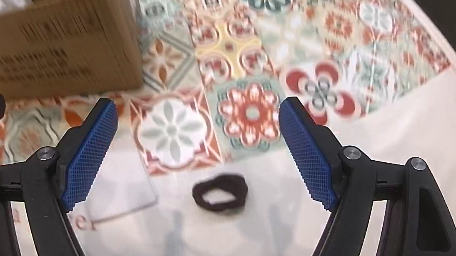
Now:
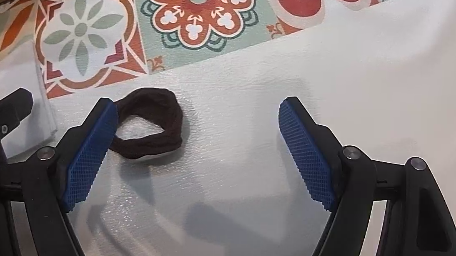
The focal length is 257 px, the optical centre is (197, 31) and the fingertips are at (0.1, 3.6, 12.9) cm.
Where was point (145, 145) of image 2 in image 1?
[222, 205]
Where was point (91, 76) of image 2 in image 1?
[183, 163]
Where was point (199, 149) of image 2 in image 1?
[257, 209]
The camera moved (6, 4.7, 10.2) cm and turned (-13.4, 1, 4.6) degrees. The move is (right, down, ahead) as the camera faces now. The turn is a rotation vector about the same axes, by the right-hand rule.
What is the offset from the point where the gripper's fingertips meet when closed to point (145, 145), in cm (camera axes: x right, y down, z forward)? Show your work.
In image 1: (222, 205)
Lens distortion: too large to triangulate
Depth by eye ≈ 12.0 cm
Right of the camera ≈ -2.6 cm
Down from the camera ≈ 5.8 cm
From the fingertips = (right, down, depth) - fingertips = (-2.6, 5.8, 12.0) - (0.1, 3.6, 12.9) = (-2.7, 2.2, -0.9) cm
Between the fingers? no
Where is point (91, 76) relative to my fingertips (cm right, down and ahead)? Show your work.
In image 1: (183, 163)
Lens distortion: too large to triangulate
Depth by eye ≈ 15.6 cm
Right of the camera ≈ -6.9 cm
Down from the camera ≈ 3.0 cm
From the fingertips = (right, down, depth) - fingertips = (-6.9, 3.0, 15.6) - (0.1, 3.6, 12.9) = (-7.0, -0.6, 2.7) cm
Between the fingers? no
